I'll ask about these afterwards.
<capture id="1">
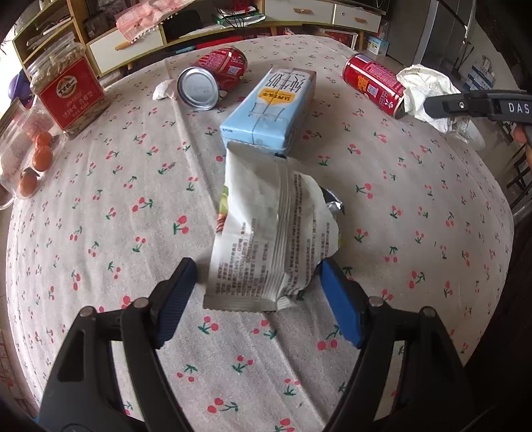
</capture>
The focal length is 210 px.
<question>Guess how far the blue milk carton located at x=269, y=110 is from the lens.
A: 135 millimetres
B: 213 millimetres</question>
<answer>A</answer>
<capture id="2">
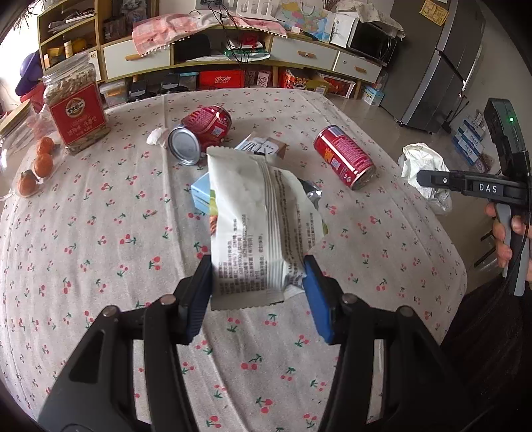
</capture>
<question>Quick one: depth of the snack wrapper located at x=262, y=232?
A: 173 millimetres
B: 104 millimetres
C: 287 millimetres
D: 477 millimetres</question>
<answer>B</answer>
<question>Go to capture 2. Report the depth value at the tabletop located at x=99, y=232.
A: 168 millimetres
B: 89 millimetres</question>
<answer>A</answer>
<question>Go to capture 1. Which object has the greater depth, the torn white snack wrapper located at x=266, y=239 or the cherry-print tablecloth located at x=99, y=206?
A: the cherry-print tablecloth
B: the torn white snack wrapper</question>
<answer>A</answer>
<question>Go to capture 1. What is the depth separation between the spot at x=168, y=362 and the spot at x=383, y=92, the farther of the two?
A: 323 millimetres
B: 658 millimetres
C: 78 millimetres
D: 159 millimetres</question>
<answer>C</answer>
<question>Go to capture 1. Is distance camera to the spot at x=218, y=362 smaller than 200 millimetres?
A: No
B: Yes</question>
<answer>B</answer>
